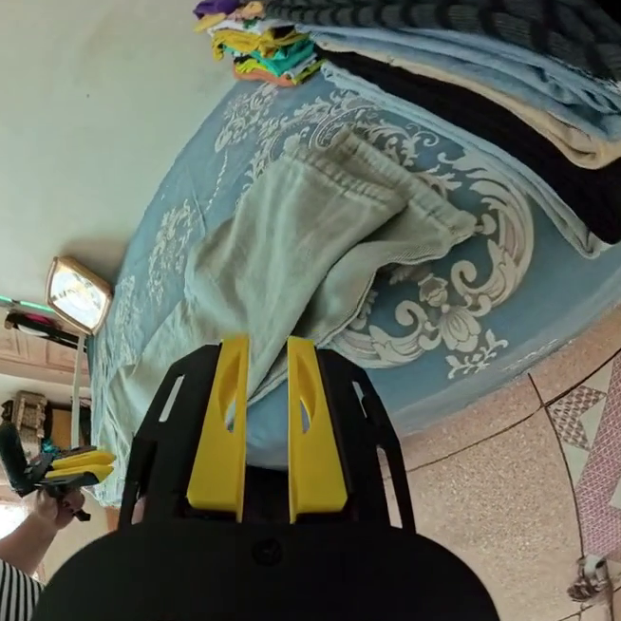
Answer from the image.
Between the spot at pixel [177, 277] and the spot at pixel [386, 239], the object deeper in the scene is the spot at pixel [177, 277].
Of the two, the spot at pixel [388, 237] and the spot at pixel [46, 279], the one nearest the camera is the spot at pixel [388, 237].
Seen from the camera, the spot at pixel [388, 363] lies at a depth of 8.9 in.
Measured in 3D, the distance from the spot at pixel [386, 239] to the spot at pixel [46, 279] is 62.4 in.
